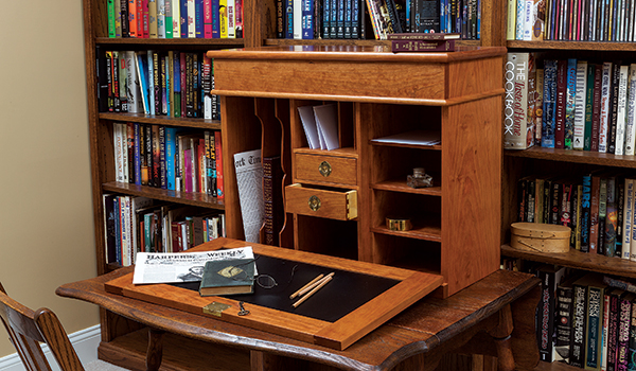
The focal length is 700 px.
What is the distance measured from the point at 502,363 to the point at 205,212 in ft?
4.69

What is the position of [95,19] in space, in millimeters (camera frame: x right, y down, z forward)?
(-899, -672, 2852)

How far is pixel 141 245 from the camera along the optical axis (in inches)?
115

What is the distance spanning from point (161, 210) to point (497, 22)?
1585 mm

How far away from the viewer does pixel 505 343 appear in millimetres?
1830

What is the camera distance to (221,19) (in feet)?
8.16

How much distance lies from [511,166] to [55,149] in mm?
1808

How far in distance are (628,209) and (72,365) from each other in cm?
146

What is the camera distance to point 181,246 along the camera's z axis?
2.80m

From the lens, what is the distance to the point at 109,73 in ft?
9.50

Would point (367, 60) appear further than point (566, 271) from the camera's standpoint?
No

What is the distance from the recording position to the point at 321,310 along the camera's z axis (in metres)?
1.52

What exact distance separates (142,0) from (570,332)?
195 centimetres

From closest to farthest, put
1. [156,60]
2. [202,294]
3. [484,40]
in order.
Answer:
1. [202,294]
2. [484,40]
3. [156,60]

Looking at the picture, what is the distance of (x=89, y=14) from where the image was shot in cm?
283

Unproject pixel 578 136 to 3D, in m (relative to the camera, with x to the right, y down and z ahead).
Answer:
(0.72, -0.14, 1.95)

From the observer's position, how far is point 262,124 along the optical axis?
2055 millimetres

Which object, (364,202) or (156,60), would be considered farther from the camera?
(156,60)

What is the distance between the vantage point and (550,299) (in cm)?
206

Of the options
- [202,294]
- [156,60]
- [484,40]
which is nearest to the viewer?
[202,294]

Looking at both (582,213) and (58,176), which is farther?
(58,176)

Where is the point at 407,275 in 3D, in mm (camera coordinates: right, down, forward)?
(215, 215, 1688)

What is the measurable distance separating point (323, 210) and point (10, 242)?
150 cm
